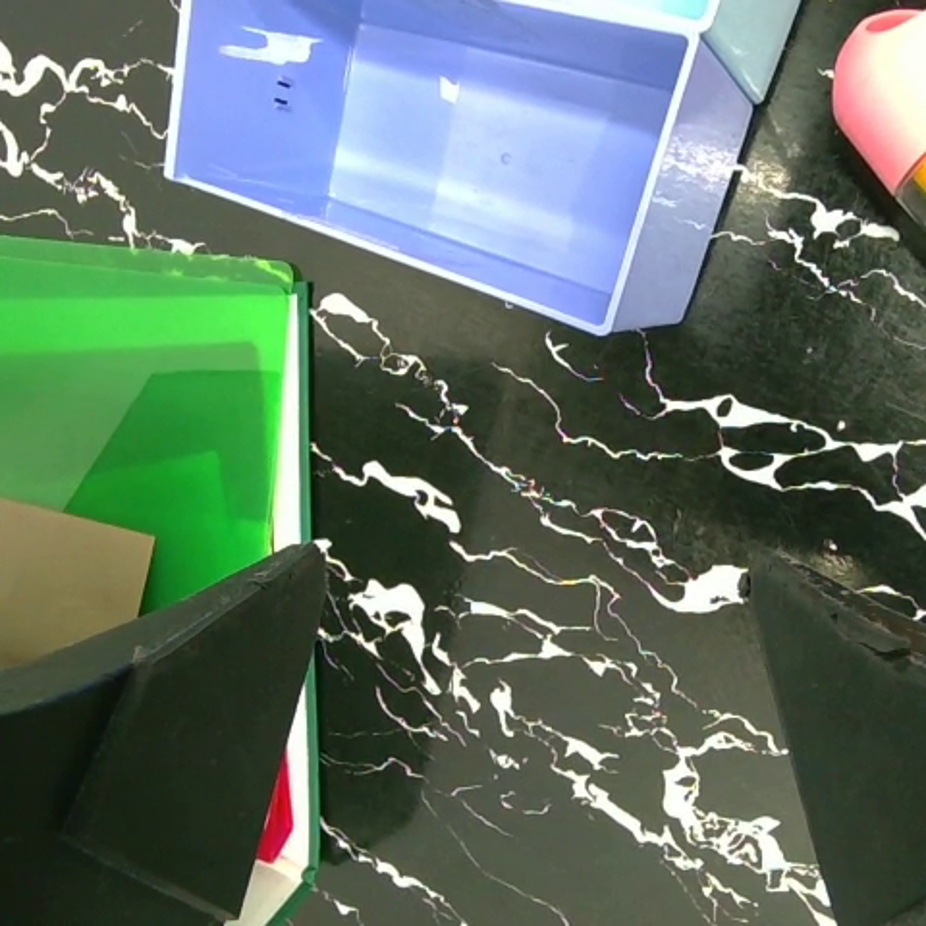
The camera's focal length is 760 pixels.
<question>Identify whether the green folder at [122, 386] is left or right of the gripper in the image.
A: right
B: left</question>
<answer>B</answer>
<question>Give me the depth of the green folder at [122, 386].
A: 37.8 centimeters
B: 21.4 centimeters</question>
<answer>A</answer>
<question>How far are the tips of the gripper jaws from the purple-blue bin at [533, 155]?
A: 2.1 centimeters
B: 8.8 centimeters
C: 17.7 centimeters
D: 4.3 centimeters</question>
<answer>C</answer>
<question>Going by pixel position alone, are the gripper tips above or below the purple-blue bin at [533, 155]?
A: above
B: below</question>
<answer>B</answer>
